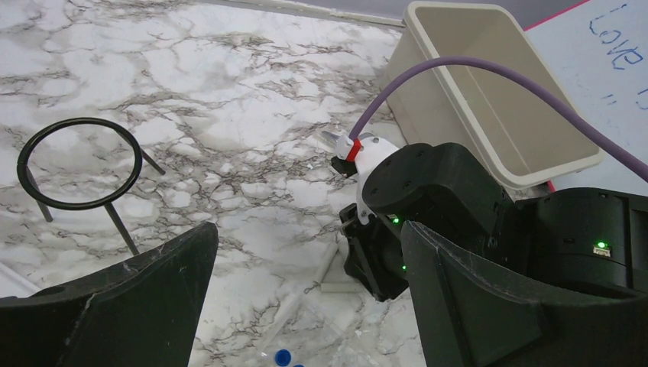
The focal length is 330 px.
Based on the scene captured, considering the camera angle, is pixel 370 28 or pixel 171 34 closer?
pixel 171 34

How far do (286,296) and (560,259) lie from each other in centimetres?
28.0

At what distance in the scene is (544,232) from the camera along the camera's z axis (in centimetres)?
19.9

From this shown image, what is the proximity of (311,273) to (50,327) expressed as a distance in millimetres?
355

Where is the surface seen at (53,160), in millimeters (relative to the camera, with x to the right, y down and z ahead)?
(-306, -31, 366)

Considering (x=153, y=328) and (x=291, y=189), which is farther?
(x=291, y=189)

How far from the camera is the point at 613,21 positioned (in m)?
0.583

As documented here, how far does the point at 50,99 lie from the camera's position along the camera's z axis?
393 millimetres

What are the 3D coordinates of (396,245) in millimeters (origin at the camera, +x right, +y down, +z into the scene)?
(60, 49, 284)

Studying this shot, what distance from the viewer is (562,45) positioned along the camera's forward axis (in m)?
0.612

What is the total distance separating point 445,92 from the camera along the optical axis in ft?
1.339

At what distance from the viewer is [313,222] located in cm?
43.0

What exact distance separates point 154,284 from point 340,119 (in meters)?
0.449

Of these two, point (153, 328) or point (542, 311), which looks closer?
point (542, 311)

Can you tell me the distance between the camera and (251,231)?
1.314 ft

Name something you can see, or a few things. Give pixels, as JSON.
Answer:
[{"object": "black wire ring", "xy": [79, 120]}]

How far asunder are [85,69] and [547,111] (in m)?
0.652

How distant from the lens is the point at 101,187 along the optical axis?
369 millimetres
